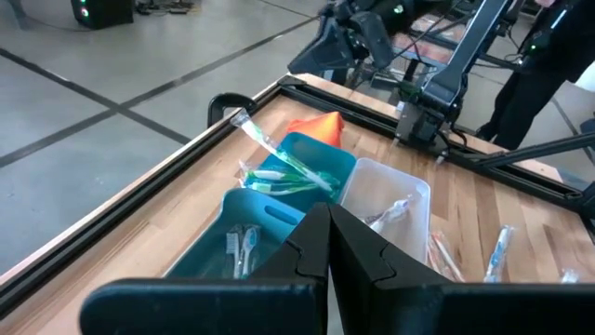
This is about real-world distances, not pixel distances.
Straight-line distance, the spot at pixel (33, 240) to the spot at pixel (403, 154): 145.9 centimeters.
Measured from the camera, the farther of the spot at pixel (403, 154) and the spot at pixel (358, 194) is the spot at pixel (403, 154).
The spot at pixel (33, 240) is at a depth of 121.5 centimeters.
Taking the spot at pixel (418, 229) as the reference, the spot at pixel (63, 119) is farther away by 135.2 centimeters.
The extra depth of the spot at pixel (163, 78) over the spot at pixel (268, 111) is 170.6 centimeters.
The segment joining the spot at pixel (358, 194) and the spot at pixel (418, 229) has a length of 11.9 centimeters.
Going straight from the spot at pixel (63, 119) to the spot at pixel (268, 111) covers 175.9 centimeters.
